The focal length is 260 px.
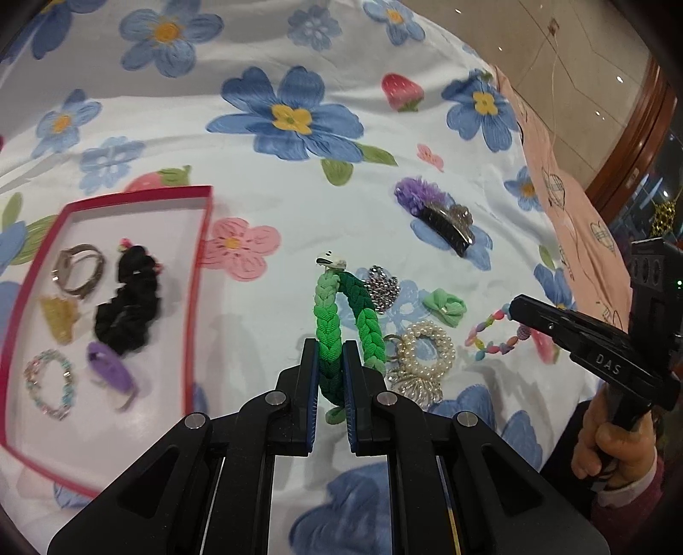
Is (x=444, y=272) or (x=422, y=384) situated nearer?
(x=422, y=384)

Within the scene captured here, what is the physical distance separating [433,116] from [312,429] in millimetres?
681

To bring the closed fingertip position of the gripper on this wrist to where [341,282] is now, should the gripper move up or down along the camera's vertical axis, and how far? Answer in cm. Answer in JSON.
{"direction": "up", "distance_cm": 3.4}

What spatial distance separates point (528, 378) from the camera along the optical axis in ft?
0.743

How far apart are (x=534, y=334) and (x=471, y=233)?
16.7 cm

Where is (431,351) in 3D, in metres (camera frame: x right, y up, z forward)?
(0.094, -0.065, 0.223)

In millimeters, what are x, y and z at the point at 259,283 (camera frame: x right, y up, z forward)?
(-60, -2, 223)

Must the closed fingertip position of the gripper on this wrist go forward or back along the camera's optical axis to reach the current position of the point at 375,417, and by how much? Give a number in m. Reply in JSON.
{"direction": "back", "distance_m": 0.057}

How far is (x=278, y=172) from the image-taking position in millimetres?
313

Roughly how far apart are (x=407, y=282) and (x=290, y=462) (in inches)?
8.17

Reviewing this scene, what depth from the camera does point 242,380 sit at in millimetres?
170

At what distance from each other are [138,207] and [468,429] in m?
0.331

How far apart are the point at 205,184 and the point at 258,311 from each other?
173 mm

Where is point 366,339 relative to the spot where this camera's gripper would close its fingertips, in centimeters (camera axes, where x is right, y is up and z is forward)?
(1.9, 0.5, 0.0)

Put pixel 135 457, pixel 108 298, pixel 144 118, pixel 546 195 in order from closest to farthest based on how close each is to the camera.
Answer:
1. pixel 135 457
2. pixel 108 298
3. pixel 144 118
4. pixel 546 195

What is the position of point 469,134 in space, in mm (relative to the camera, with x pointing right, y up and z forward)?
(352, 367, 518)

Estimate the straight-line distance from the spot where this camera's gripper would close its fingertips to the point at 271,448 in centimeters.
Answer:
6.9

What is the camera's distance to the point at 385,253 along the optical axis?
28.8cm

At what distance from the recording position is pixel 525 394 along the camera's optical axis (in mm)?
212

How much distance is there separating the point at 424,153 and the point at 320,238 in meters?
0.403

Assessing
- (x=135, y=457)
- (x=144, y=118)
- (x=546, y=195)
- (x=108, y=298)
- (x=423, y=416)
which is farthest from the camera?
(x=546, y=195)

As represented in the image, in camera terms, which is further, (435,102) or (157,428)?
(435,102)

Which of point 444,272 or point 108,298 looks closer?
point 108,298

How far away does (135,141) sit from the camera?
0.264m

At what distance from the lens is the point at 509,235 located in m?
0.435

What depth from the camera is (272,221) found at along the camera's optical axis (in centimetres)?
26.8

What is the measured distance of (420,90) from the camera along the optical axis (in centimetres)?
46.7
